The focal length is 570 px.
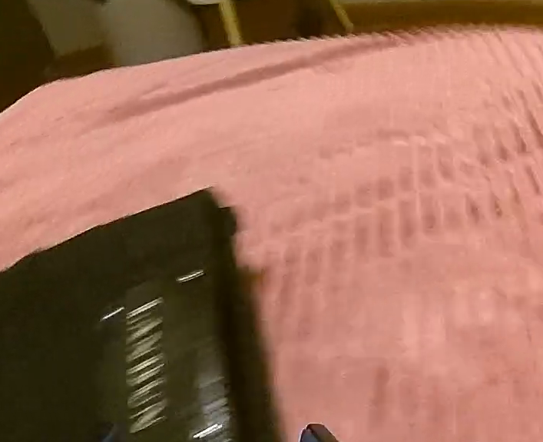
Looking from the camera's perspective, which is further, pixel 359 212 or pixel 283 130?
pixel 283 130

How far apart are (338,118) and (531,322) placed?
23.8 centimetres

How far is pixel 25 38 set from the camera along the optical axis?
2390mm

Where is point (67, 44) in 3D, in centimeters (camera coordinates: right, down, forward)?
(-88.7, -81.5, 241.2)

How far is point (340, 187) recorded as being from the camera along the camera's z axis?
0.378m

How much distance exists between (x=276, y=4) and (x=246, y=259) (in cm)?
155.6

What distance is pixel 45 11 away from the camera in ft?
7.645

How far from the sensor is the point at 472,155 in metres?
0.363

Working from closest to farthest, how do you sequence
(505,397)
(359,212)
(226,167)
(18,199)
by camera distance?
(505,397)
(359,212)
(226,167)
(18,199)

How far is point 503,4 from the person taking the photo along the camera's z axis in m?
1.629

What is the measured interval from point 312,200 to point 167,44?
161.9 cm

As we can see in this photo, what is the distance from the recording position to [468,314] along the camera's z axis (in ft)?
0.891

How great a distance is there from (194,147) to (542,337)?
0.320m

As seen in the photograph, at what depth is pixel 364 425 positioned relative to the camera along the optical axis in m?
0.242

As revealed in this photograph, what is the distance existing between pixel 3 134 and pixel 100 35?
1.814 m

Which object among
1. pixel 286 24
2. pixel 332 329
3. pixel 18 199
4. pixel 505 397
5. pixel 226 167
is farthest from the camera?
pixel 286 24

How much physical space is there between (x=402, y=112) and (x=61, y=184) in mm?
311

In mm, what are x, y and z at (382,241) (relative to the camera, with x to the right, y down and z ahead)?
(64, 11, 328)

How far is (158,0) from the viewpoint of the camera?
5.849 ft

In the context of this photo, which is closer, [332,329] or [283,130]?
[332,329]

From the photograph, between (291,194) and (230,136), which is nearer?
(291,194)

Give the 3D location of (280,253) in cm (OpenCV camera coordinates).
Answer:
(0.6, 1.9, 34.6)

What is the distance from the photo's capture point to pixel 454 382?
24.5 centimetres
